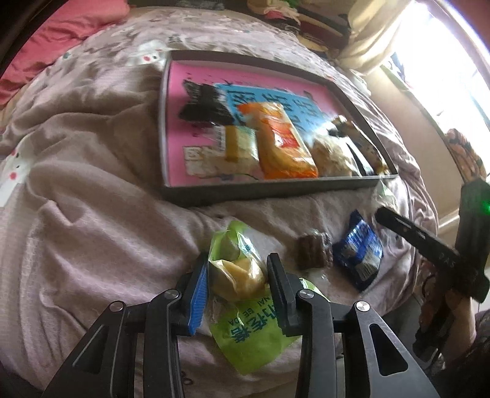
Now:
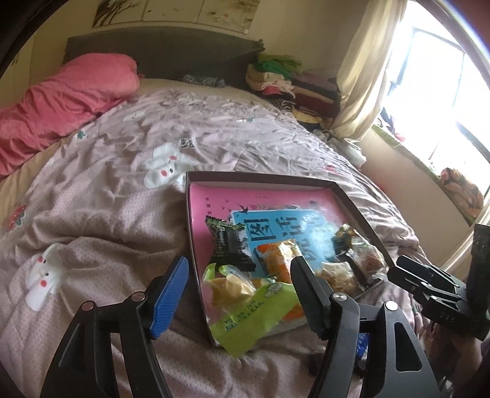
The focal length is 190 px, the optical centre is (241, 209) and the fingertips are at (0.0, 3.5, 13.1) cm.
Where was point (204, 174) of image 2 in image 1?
[189, 52]
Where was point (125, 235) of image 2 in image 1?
[95, 100]
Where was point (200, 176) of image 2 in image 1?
[184, 54]
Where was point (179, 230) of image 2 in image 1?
[152, 91]
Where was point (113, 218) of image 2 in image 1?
[86, 88]
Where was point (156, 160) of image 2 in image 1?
[140, 52]
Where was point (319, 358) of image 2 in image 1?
[309, 242]
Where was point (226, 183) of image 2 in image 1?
[211, 62]
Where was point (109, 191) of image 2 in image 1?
[88, 79]
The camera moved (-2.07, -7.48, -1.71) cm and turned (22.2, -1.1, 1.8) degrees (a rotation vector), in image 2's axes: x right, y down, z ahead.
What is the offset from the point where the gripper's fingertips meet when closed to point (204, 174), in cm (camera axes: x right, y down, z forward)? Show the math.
Match in image 1: (189, 52)
Lens distortion: too large to triangulate
Depth by eye ≈ 27.2 cm
Right of the camera ≈ -5.4 cm
Down from the camera ≈ -5.2 cm
Offset = (right, down, depth) − fingertips = (-5.4, -5.2, 27.2) − (0.0, 3.5, 13.1) = (-5.4, -8.7, 14.1) cm
Between the fingers? no
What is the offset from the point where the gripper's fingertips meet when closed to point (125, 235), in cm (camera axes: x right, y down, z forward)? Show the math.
Match in image 1: (95, 100)
Lens distortion: too large to triangulate
Depth by eye ≈ 17.0 cm
Right of the camera ≈ -12.0 cm
Down from the camera ≈ 2.7 cm
Offset = (right, down, depth) − fingertips = (-12.0, 2.7, 17.0) − (0.0, 3.5, 13.1) = (-12.0, -0.8, 3.9) cm
Between the fingers? no
